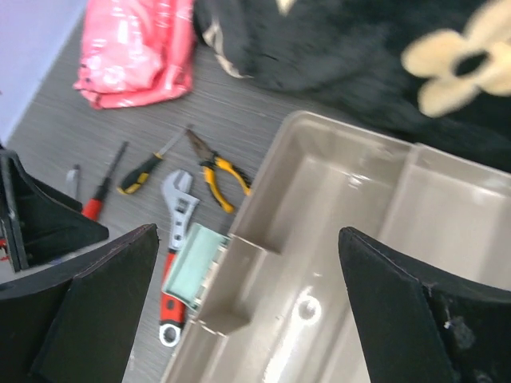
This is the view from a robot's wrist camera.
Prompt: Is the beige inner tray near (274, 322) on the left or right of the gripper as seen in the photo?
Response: The beige inner tray near (274, 322)? right.

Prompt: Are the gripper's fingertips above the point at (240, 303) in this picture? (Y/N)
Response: Y.

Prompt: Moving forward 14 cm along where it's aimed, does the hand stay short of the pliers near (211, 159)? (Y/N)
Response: Y

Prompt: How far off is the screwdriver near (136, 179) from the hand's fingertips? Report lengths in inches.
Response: Close to 15.5 in.

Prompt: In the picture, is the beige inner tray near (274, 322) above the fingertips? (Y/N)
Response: N.

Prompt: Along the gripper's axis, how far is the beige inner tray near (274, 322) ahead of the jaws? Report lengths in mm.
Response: The beige inner tray near (274, 322): 54 mm.

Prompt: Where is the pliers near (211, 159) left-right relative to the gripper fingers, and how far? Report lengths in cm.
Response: My estimate is 5.8 cm to the left.

